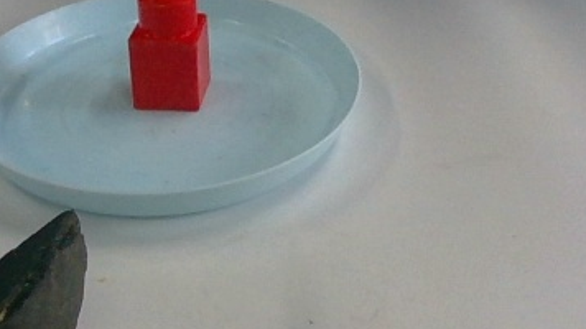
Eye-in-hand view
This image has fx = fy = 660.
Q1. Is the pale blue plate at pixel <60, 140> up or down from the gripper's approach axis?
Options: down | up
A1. down

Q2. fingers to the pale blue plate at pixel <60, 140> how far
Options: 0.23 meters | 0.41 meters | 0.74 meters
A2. 0.23 meters

